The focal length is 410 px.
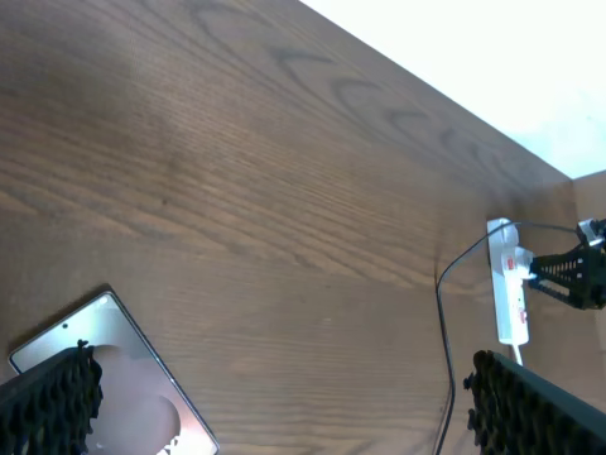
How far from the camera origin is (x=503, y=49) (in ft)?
2.058

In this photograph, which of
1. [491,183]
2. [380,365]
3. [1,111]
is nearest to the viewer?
[1,111]

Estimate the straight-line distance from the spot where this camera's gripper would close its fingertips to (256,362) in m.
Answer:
0.313

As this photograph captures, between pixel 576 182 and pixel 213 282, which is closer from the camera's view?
pixel 213 282

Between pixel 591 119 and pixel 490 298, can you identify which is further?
pixel 591 119

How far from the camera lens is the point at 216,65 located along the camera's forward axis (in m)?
0.435

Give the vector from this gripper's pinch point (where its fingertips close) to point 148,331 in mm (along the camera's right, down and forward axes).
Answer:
(-125, 52, 239)

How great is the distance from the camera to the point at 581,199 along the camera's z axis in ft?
3.365

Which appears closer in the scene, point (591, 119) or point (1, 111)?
point (1, 111)

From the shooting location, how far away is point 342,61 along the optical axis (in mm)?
570

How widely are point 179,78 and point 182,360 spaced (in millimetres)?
269

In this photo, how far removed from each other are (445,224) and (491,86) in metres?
0.270

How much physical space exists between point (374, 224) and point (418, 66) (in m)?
0.303

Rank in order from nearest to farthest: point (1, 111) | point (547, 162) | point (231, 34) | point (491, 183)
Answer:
point (1, 111) < point (231, 34) < point (491, 183) < point (547, 162)

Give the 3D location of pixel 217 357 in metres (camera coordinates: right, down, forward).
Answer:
(-0.077, 0.117, 0.367)

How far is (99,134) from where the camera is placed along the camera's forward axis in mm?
343

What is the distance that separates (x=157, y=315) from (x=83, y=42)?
24.6 centimetres

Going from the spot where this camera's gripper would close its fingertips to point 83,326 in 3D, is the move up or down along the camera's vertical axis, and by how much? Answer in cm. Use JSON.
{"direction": "down", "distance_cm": 3.9}

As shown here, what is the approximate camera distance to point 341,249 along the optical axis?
0.490 meters

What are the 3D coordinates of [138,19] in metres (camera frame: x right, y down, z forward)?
(-0.159, -0.201, 0.390)

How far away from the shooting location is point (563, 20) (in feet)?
1.870

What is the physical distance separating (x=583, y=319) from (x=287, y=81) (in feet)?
2.768

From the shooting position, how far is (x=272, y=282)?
420 millimetres

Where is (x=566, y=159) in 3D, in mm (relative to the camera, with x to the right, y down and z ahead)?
(610, -156, 958)

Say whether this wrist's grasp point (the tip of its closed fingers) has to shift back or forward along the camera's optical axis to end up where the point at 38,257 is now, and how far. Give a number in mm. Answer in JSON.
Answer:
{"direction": "forward", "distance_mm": 202}

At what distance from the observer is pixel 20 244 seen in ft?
0.957

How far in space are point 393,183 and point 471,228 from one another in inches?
7.76
